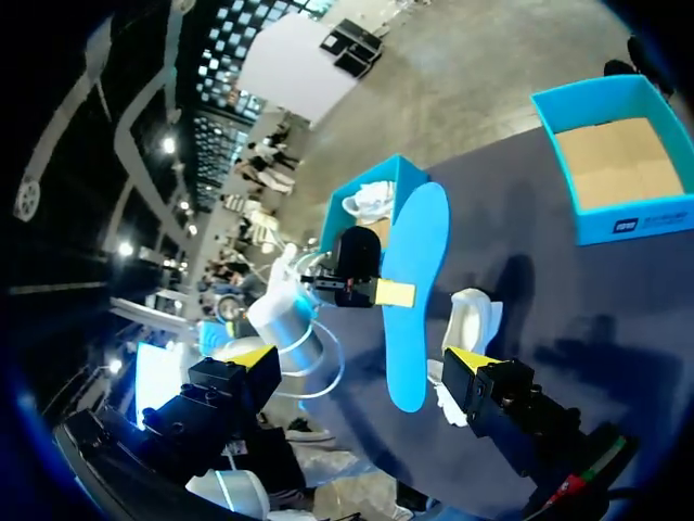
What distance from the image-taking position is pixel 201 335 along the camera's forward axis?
8.012ft

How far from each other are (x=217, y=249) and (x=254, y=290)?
3.341 meters

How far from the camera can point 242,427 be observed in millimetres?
58

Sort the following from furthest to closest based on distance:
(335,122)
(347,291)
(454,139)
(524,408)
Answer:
(335,122) → (454,139) → (347,291) → (524,408)

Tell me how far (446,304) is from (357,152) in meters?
2.955

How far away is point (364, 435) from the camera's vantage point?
23.35 inches

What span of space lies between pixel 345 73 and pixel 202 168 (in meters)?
4.856

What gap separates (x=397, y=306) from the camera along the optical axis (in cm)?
24.0

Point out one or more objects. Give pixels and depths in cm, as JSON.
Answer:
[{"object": "insole", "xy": [408, 353], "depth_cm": 23.0}, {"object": "shoe", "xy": [472, 319], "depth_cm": 41.1}]

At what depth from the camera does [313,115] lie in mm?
5048

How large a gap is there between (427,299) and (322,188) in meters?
3.642

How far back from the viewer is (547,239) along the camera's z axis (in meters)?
0.357

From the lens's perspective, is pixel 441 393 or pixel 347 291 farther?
pixel 441 393

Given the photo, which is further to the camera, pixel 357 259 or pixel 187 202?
pixel 187 202

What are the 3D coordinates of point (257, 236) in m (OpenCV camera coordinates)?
(-1.488, -0.436, 2.992)

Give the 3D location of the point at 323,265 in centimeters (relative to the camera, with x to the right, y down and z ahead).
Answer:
(-6.3, -0.2, 37.1)

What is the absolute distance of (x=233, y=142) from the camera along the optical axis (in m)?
5.236

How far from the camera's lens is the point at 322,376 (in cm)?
86.0
